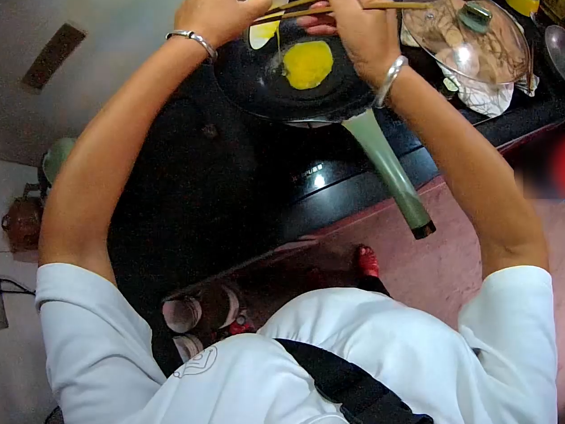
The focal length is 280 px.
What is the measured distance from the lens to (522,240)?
179mm

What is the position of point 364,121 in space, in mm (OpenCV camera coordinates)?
(111, -128, 360)

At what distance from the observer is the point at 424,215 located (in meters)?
0.31

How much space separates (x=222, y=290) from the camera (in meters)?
1.02

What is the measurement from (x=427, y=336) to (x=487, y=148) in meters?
0.17

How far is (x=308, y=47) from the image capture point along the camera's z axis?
0.48 metres

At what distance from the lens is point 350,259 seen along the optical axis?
123.7cm

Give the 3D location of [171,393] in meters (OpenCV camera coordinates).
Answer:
(-0.089, 0.135, 0.164)

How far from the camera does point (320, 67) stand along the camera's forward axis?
47.6 centimetres

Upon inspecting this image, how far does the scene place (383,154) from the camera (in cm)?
34.4

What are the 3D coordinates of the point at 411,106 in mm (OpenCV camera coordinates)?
(110, -95, 211)

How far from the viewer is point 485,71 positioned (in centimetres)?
42.0

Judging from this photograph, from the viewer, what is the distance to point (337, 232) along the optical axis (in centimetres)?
123.2
